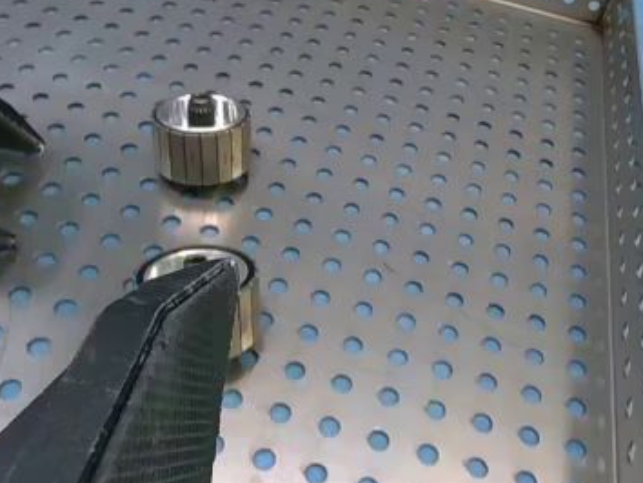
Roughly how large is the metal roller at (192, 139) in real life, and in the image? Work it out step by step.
Actual span ≈ 3.3 cm
Opposite edges: (155, 139), (249, 139)
Span in the image = 249 - 155 = 94 px
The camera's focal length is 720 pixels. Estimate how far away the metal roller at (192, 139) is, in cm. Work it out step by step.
Distance from the camera = focal length * actual span / span in the image = 720 * 3.3 / 94 = 25.3 cm
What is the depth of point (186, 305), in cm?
8.4
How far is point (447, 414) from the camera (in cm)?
22.2
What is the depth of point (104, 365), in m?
0.071
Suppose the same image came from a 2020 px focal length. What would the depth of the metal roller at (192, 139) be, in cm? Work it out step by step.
Distance from the camera = focal length * actual span / span in the image = 2020 * 3.3 / 94 = 70.9 cm
